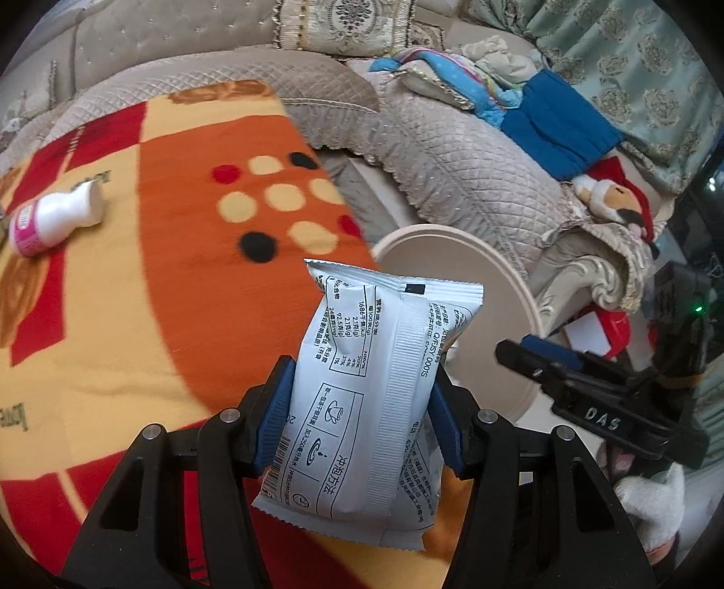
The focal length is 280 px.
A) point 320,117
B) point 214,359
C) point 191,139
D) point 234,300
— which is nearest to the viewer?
point 214,359

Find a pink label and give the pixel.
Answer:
(27, 231)

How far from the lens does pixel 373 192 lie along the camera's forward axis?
3.387 feet

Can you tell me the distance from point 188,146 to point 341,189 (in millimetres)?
816

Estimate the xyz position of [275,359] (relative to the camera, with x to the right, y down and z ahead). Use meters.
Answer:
(-0.047, 0.037, 0.153)

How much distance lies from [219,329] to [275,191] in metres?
0.13

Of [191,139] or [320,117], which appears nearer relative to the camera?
[191,139]

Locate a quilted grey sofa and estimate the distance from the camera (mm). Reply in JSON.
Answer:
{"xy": [452, 150], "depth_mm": 714}

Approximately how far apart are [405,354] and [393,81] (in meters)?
1.19

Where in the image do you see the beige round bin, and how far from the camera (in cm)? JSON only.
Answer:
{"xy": [488, 272], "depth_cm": 37.5}

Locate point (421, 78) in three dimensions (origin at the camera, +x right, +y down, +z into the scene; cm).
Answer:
(21.9, -75.7, 73.4)

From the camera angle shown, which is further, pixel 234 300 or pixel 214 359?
pixel 234 300

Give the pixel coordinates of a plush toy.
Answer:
[610, 200]

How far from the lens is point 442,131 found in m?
0.74

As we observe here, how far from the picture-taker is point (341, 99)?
0.85 metres

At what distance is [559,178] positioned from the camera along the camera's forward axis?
2.306 ft

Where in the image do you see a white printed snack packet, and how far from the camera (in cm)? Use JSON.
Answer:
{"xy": [370, 385], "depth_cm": 8.9}

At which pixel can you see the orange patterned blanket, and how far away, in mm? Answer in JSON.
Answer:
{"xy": [135, 281], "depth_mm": 150}

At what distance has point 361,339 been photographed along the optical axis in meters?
0.10

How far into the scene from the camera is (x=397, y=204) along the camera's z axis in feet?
3.32

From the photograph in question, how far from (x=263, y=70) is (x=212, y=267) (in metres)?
0.94

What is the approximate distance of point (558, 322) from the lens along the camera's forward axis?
2.077ft

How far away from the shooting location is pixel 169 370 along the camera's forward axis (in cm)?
13.1
